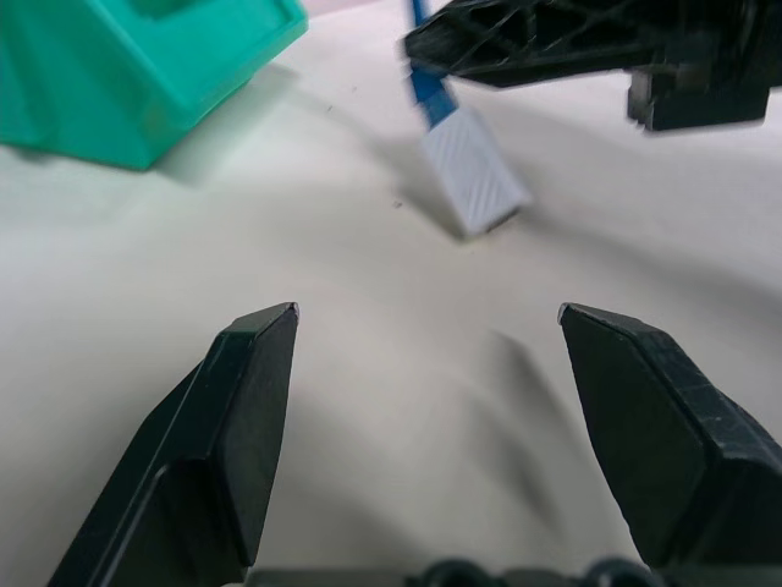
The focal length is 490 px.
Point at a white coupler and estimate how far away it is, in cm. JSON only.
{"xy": [479, 186], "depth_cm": 14.9}
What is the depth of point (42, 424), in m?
0.09
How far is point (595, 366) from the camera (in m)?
0.09
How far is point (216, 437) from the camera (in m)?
0.06
